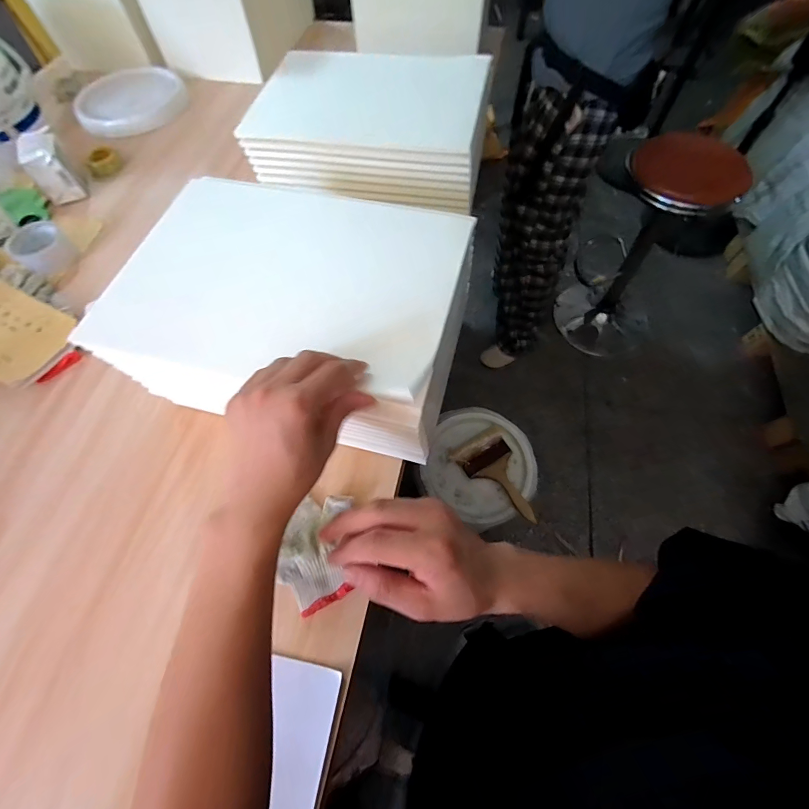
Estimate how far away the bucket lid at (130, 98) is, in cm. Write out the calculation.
Endpoints: (75, 117), (186, 85)
Real size: about 27.3 cm
Size in the image = sqrt((186 - 75)^2 + (117 - 85)^2) = 116 px
Focal length: about 370 px
Distance = focal length * real size / size in the image = 370 * 27.3 / 116 = 87.1 cm
